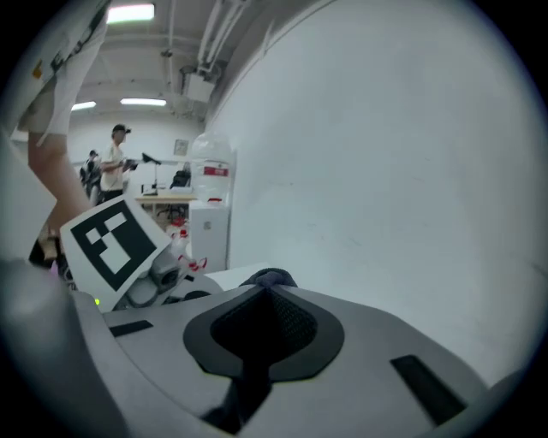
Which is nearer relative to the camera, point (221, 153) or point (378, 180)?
point (378, 180)

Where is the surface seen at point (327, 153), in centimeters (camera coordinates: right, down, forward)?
(15.0, -17.8, 31.6)

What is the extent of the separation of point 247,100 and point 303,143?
839 mm

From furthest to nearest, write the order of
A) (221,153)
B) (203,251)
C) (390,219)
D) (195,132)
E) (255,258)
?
(195,132) > (203,251) > (221,153) > (255,258) > (390,219)

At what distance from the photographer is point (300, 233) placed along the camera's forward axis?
40.2 cm

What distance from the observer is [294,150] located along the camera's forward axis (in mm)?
417

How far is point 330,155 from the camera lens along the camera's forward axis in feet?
1.013

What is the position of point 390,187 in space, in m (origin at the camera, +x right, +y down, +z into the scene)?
(0.234, -0.061, 0.201)

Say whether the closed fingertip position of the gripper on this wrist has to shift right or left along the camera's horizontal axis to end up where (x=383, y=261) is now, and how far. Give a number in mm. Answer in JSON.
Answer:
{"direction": "right", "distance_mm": 234}

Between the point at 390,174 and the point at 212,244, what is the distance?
3.456 ft

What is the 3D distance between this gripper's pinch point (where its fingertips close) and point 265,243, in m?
0.457

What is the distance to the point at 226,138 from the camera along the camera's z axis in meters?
0.845

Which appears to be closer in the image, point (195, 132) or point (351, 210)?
point (351, 210)

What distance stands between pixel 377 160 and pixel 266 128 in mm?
534

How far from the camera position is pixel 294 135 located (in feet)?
1.356

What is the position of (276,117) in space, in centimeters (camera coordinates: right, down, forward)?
(2.0, -45.4, 49.5)

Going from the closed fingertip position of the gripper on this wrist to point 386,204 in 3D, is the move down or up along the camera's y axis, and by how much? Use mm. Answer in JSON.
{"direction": "up", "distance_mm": 81}

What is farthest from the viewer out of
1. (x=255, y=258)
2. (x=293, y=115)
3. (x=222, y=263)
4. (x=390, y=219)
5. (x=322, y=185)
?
(x=222, y=263)

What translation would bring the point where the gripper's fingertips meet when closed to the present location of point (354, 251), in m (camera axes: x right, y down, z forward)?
(0.195, 0.021, 0.156)

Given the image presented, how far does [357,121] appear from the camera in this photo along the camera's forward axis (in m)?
0.238

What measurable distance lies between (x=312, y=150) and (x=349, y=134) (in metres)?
0.118

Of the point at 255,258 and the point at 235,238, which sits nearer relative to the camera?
the point at 255,258

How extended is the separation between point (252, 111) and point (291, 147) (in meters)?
0.562

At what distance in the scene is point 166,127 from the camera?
317.6 centimetres

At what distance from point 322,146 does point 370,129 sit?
136mm

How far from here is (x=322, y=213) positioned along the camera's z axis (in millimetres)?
337

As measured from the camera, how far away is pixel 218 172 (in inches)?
33.52
